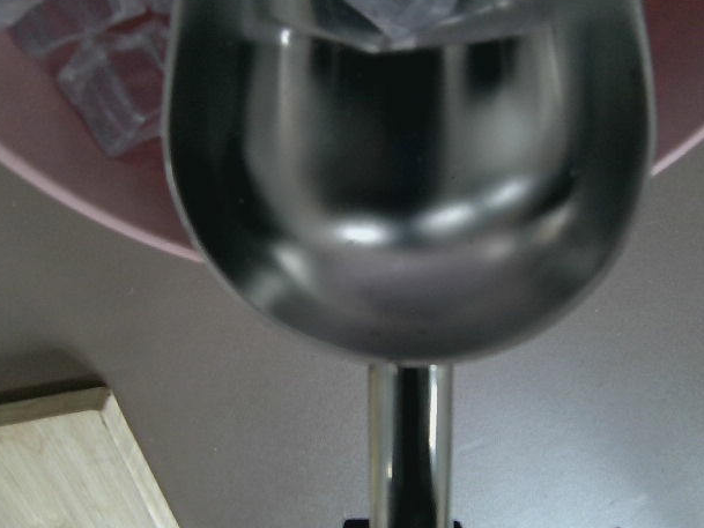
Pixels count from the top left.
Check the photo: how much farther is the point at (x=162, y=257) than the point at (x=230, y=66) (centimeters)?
11.7 centimetres
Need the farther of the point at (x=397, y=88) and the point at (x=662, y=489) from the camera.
the point at (x=662, y=489)
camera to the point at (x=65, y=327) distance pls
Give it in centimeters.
23.4 centimetres
